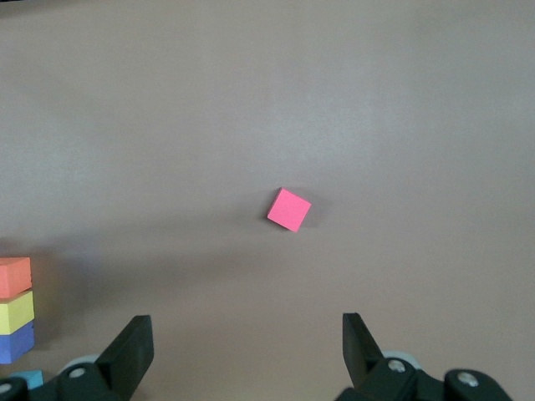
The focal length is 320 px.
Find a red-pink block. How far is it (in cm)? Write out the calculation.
Position in the image: (288, 210)
Endpoints: (274, 202), (303, 217)
Apparent span = sqrt((303 - 274)^2 + (217 - 202)^2) = 33 px
Actual span ≈ 5.9 cm
Depth = focal length * actual span / apparent span = 320 * 5.9 / 33 = 57.2 cm
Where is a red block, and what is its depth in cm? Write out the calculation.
Position in the image: (15, 273)
Endpoints: (15, 258), (15, 295)
Apparent span = 295 - 258 = 37 px
Actual span ≈ 7.0 cm
Depth = focal length * actual span / apparent span = 320 * 7.0 / 37 = 60.5 cm
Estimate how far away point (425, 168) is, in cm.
63.4
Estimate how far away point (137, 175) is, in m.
0.633
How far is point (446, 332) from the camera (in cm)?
66.8
